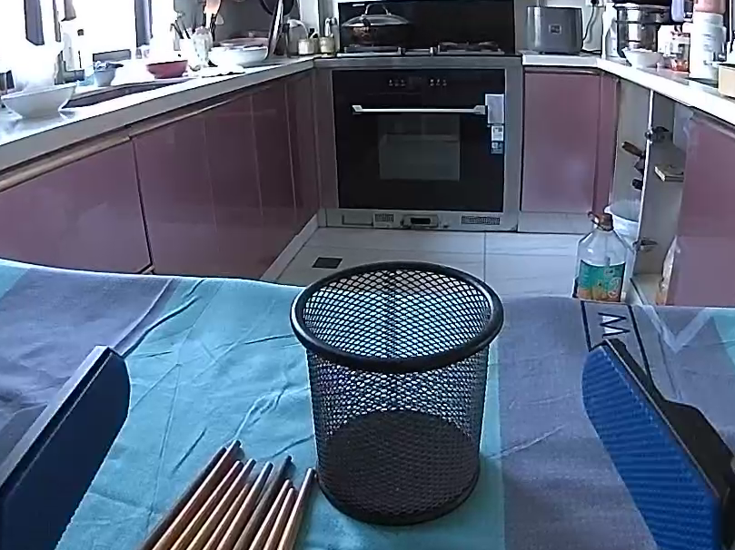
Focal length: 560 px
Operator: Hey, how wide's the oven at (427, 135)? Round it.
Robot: roughly 0.8 m
